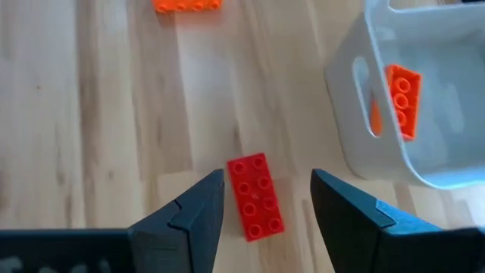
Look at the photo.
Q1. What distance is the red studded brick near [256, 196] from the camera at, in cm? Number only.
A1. 19.2

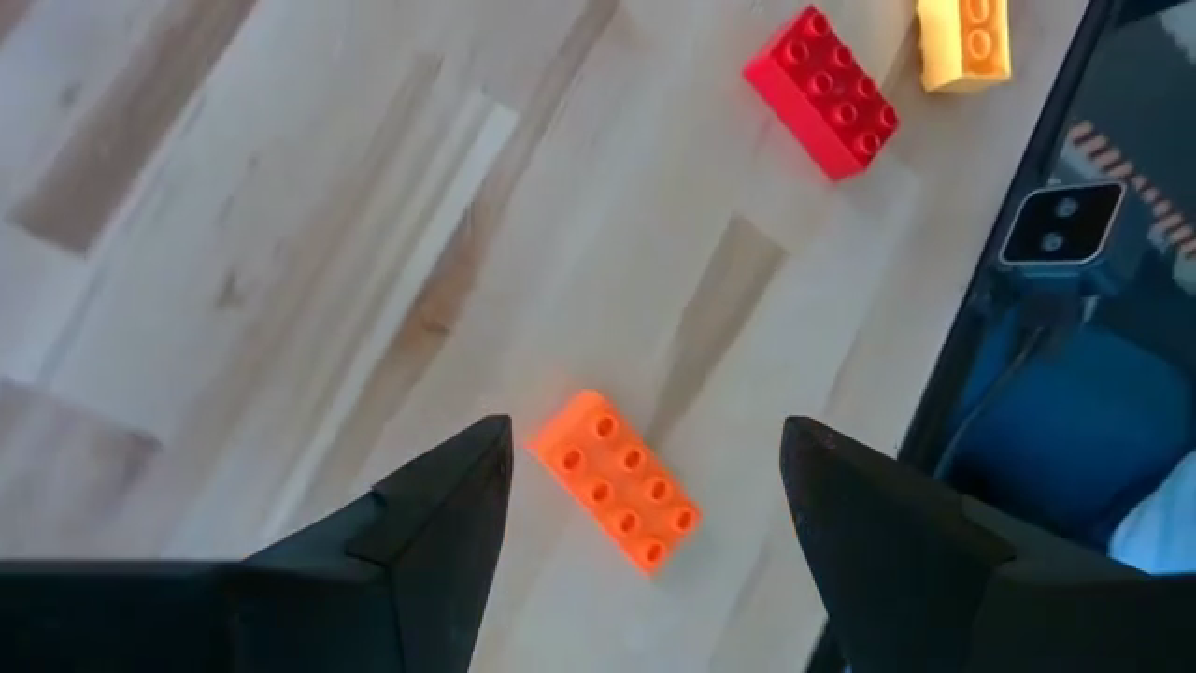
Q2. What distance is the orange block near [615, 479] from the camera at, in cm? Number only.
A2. 21.4

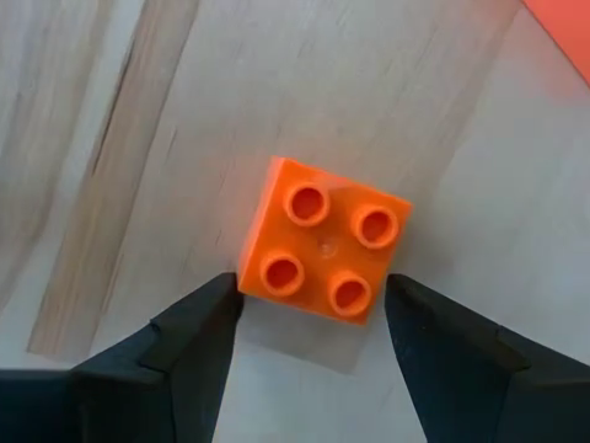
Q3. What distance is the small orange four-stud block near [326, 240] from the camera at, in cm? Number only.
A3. 9.4

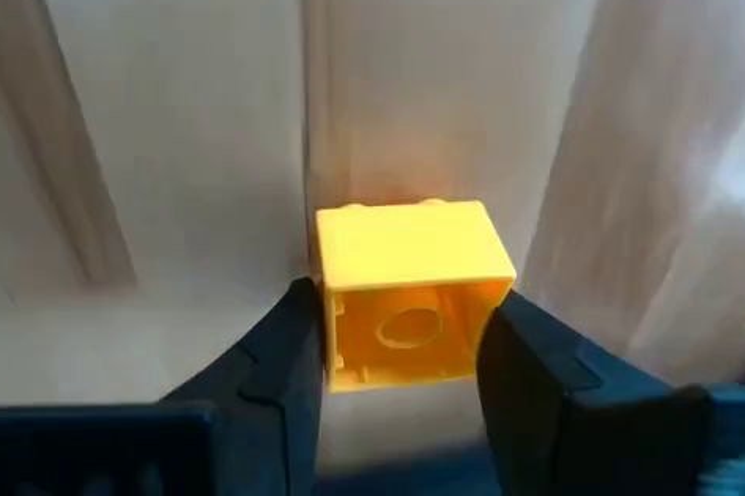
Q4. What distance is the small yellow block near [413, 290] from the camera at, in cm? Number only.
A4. 9.5

